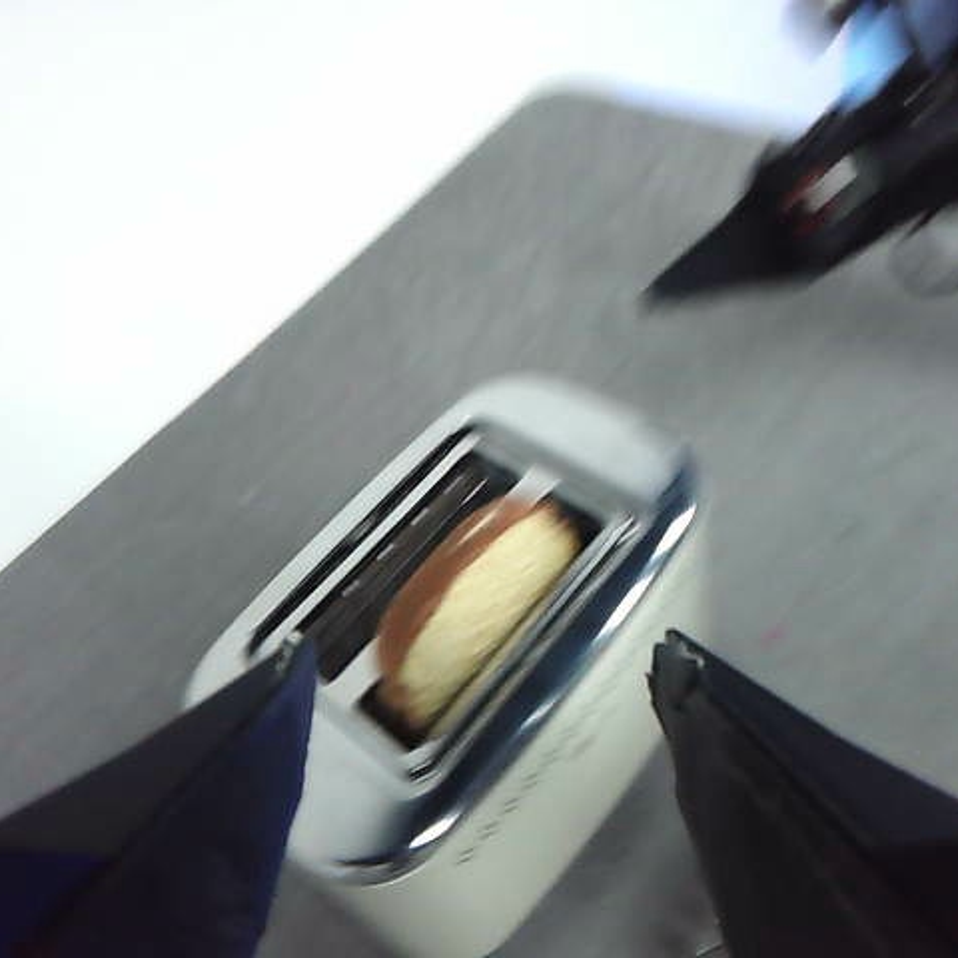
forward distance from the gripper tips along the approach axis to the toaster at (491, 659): 0.228 m
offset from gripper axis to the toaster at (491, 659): right 0.002 m, down 0.140 m
